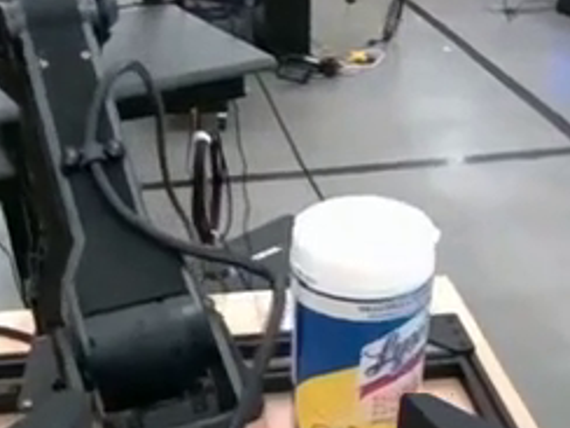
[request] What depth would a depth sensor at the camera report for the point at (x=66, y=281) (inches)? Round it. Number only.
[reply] 14
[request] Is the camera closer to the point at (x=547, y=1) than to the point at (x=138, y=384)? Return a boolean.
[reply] false
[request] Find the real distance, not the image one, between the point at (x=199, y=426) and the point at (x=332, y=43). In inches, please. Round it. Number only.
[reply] 184
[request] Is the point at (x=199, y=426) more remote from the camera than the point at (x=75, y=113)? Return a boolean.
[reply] false
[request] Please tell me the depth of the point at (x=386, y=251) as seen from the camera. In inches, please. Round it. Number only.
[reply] 23
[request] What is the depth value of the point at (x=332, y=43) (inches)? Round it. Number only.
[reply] 191
